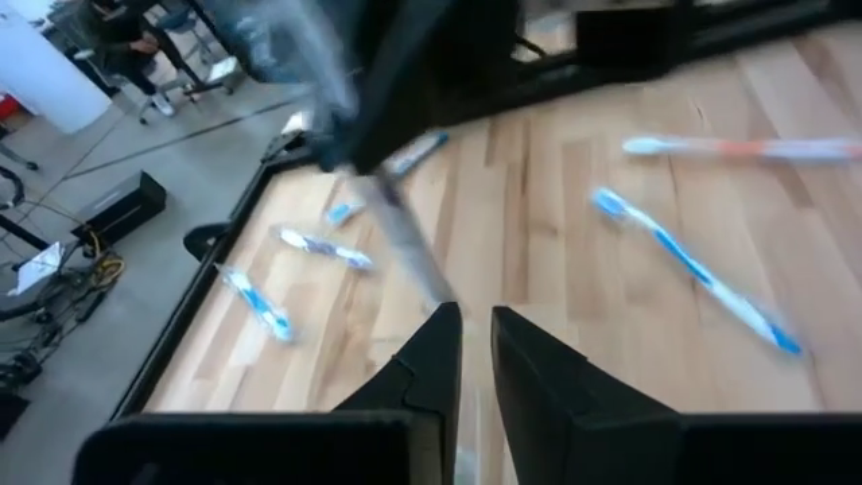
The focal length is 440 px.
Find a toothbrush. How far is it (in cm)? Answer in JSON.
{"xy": [609, 202], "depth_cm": 37.1}
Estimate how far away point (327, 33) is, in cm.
13.1
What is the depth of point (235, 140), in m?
3.439
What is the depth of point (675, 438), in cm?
3.7
